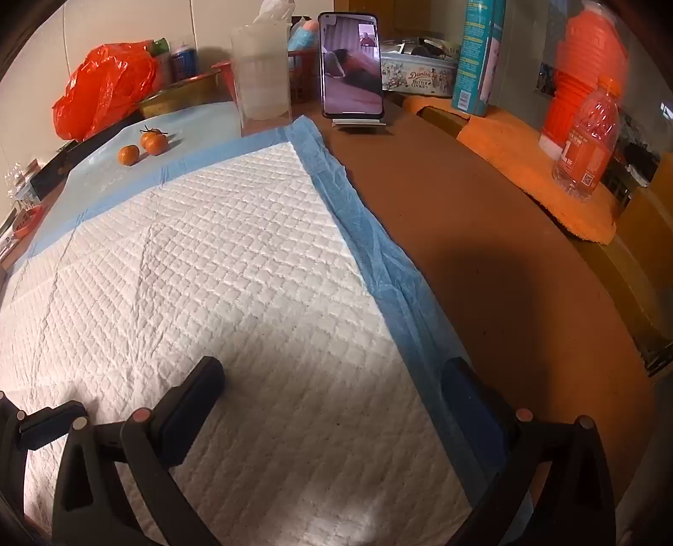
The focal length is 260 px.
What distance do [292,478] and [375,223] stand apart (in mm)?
147

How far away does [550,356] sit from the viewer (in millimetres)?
109

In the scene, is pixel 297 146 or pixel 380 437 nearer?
pixel 380 437

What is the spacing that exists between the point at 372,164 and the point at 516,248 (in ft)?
0.466

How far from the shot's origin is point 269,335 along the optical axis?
120mm

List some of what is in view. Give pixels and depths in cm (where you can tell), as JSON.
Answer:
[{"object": "phone", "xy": [352, 65], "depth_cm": 24.1}, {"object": "orange drink bottle", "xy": [588, 137]}, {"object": "orange cloth", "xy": [526, 166], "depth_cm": 23.4}]

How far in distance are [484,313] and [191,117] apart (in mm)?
519

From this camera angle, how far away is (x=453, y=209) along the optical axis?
18.3 centimetres

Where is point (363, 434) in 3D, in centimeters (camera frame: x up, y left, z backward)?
(-6.7, -1.1, -9.4)

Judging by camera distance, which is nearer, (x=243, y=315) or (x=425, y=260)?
(x=243, y=315)

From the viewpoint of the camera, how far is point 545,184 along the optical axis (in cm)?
21.4

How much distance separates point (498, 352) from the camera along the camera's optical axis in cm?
11.4

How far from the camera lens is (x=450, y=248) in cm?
15.8

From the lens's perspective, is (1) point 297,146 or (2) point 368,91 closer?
(1) point 297,146

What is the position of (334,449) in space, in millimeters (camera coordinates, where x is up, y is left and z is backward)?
(-72, 1, -89)

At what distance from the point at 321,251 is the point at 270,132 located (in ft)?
0.591

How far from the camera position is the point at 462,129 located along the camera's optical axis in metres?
0.297

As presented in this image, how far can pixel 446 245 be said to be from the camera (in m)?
0.159
